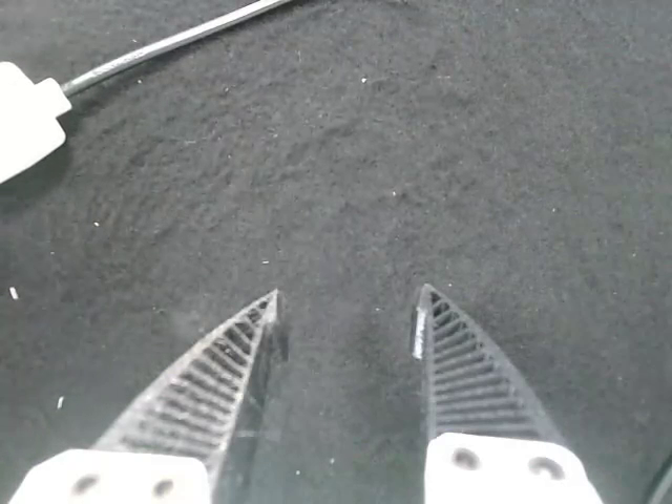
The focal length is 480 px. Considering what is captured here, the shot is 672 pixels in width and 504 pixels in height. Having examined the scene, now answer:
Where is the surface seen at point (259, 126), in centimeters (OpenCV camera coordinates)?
(-2.6, -4.3, 17.5)

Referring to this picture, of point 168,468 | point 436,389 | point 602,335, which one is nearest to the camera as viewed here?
point 168,468

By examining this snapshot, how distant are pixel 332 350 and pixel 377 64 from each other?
108 mm

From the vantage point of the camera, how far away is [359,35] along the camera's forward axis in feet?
0.61

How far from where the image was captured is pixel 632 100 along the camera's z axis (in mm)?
181

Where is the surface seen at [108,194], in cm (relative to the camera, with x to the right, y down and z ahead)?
(-7.8, -1.7, 16.8)

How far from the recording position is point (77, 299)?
16.0cm

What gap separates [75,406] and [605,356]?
173 mm

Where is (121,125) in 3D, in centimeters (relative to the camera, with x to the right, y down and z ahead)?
(-7.6, -4.3, 17.4)

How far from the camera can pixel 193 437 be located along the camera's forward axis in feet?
0.27

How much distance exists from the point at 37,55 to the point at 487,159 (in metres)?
0.17

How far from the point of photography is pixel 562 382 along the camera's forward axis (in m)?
0.16

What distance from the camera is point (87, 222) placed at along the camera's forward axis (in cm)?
16.6

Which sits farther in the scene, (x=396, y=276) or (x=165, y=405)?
(x=396, y=276)

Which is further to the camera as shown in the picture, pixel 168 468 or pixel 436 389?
pixel 436 389

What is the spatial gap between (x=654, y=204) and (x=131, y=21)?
0.675 feet

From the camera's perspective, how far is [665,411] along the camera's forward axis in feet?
0.51

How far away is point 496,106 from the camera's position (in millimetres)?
179

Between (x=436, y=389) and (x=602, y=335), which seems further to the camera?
(x=602, y=335)

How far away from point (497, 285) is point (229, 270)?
0.301ft

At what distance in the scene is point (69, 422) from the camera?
5.95 inches

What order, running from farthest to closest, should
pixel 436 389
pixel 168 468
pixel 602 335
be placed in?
pixel 602 335 > pixel 436 389 > pixel 168 468
